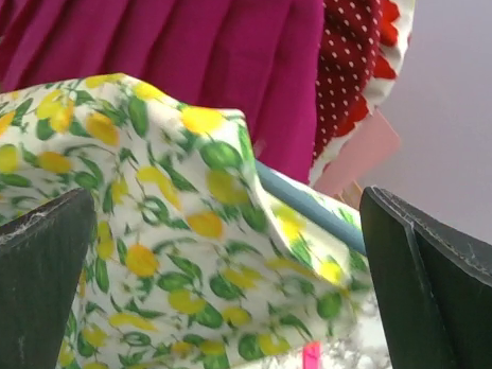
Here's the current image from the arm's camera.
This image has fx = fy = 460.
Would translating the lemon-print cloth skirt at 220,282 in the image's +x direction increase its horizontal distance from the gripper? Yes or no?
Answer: No
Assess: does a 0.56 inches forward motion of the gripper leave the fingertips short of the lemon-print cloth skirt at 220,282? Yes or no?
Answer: Yes
